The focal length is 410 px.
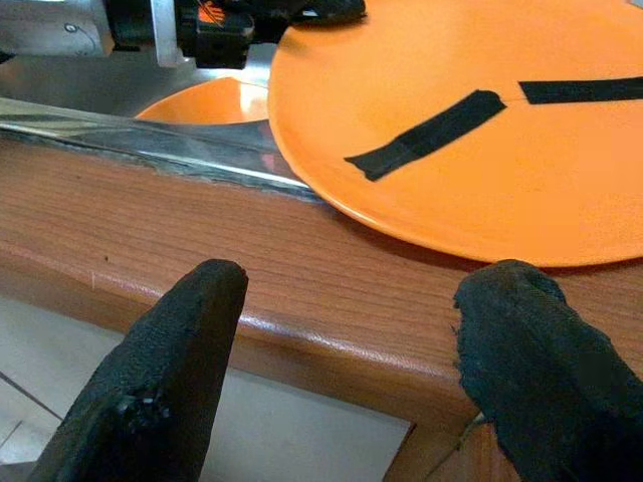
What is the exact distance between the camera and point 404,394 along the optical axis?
0.393 ft

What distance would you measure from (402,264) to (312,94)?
0.100 metres

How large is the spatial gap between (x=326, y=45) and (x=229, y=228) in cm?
12.8

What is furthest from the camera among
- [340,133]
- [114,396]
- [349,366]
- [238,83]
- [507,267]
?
[238,83]

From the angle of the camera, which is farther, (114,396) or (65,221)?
(65,221)

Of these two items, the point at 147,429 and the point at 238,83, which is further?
the point at 238,83

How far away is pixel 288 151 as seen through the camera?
6.03 inches

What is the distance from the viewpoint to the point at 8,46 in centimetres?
19.1

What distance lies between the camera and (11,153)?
192 mm

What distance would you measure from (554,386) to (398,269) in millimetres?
76

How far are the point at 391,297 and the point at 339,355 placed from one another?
1.02 inches

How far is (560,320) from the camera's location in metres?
0.072

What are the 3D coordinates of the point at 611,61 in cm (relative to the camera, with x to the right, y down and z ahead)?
(14.9, -9.1, 20.6)

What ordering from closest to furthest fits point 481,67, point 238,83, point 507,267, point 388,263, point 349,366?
point 507,267 < point 349,366 < point 388,263 < point 481,67 < point 238,83

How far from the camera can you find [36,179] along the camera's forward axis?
17.8 centimetres

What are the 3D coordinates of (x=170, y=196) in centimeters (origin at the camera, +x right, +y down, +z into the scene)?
(-6.3, -1.7, 16.8)

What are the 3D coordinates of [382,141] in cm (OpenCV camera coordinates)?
(2.7, -4.3, 18.0)

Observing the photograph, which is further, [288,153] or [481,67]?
[481,67]

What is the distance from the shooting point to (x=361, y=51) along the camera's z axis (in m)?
0.222

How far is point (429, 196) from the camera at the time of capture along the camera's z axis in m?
0.155

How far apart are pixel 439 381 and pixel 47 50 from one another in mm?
226

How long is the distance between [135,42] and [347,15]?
0.116 metres

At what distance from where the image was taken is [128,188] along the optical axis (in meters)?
0.172
